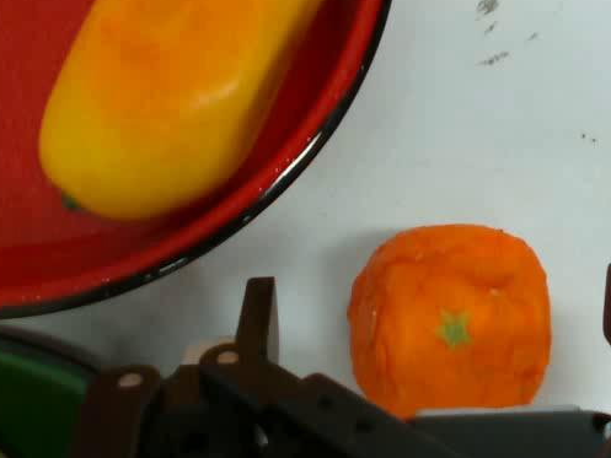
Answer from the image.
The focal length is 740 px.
measured depth of the spot at pixel <258, 15>	8.4 in
measured depth of the spot at pixel <95, 330>	10.0 in
measured depth of the spot at pixel <219, 269>	10.0 in
measured depth of the spot at pixel <578, 70>	10.2 in
measured depth of the spot at pixel <271, 21>	8.5 in
measured depth of the spot at pixel <20, 144>	10.3 in
